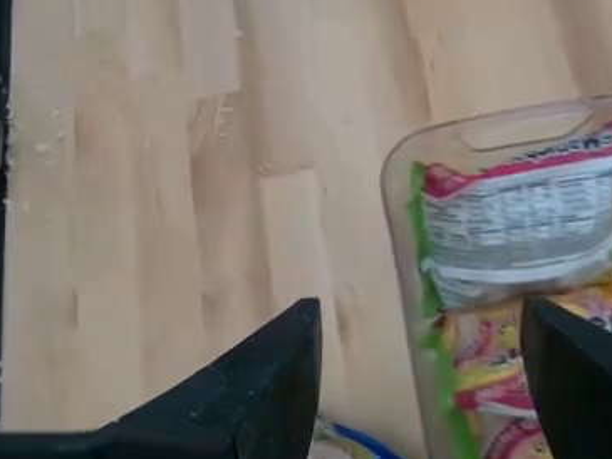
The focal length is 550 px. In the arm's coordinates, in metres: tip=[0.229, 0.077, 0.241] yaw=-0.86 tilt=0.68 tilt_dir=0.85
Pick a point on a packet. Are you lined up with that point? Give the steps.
Packet: at (517, 220)
Where the gripper would land if lowered vertically: (438, 370)
Offset right in the picture ≈ 0.046 m
Offset up in the picture ≈ 0.080 m
Picture right, in the arm's axes = (cos(yaw), sin(yaw)) = (cos(-0.86), sin(-0.86)) = (0.652, -0.758)
Picture up, in the arm's axes = (-sin(yaw), cos(yaw)) = (0.758, 0.652)
Move = offset right · picture right + offset up · picture up = 0.046 · (0.652, -0.758) + 0.080 · (0.758, 0.652) = (0.091, 0.017) m
Target = tip + move = (0.229, 0.077) + (0.091, 0.017) = (0.320, 0.094) m
Distance to move = √(0.091² + 0.017²) = 0.093 m
Lined up (within 0.02 m)? 0.093 ≥ 0.02, so no
